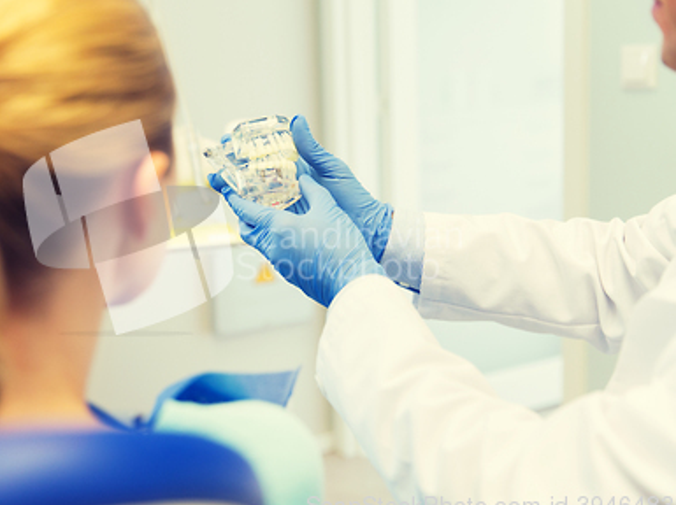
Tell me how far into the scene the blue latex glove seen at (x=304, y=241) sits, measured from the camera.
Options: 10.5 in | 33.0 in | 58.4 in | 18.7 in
33.0 in
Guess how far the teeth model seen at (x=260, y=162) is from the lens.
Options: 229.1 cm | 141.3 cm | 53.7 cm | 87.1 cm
87.1 cm
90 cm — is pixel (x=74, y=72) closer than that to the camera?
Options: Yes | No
Yes
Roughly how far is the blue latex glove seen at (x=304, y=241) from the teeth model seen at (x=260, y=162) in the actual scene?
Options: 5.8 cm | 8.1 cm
8.1 cm
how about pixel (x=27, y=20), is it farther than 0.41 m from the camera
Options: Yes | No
Yes
